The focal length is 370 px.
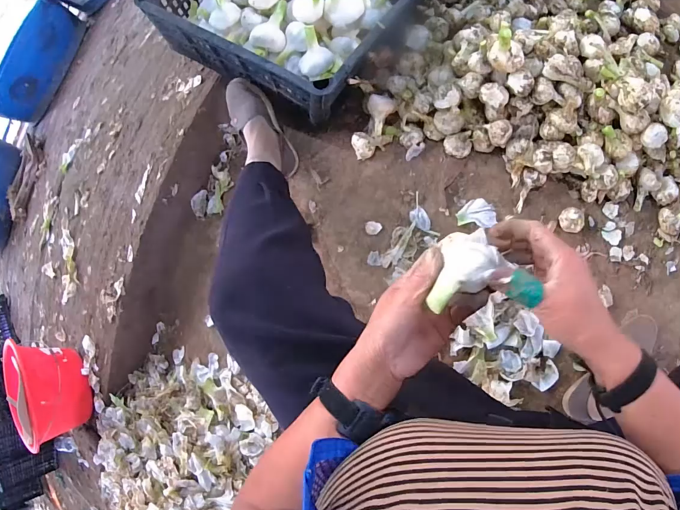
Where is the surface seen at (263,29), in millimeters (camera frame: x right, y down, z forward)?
(-143, -359, 510)

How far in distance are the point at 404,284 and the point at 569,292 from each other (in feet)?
0.452

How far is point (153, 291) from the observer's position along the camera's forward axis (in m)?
0.823

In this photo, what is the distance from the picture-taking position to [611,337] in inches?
8.81

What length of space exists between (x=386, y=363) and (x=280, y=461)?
13.7 centimetres

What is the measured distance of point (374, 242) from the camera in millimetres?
672

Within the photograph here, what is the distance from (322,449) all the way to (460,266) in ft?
0.614

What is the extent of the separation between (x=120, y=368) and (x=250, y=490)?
719 millimetres

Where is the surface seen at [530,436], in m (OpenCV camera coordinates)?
(0.134, 0.133, 0.218)

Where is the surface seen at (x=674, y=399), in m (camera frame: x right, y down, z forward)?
(0.253, 0.110, 0.181)

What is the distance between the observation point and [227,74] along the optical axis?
2.322 feet

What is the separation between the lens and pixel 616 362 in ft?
0.717

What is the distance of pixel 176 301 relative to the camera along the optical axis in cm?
84.4

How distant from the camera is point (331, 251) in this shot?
711mm

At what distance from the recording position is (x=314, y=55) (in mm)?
534

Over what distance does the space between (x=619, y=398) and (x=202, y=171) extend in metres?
0.863

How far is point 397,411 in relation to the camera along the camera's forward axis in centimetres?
32.6

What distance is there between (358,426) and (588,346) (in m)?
0.205
